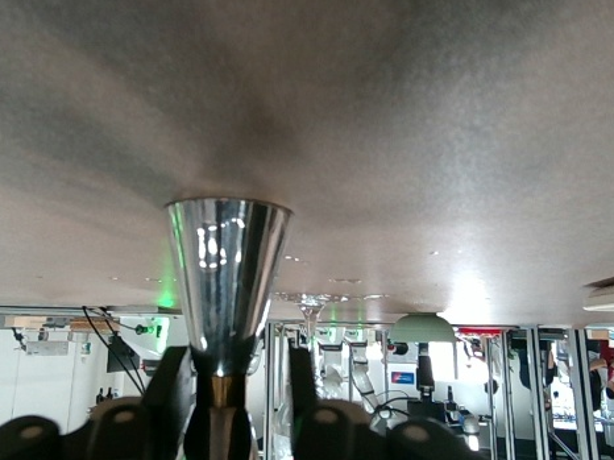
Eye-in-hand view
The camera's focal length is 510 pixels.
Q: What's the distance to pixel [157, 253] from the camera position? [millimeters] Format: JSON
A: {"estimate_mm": 247}
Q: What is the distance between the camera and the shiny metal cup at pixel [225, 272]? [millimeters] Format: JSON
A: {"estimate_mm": 141}
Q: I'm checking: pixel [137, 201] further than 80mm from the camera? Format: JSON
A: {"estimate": true}
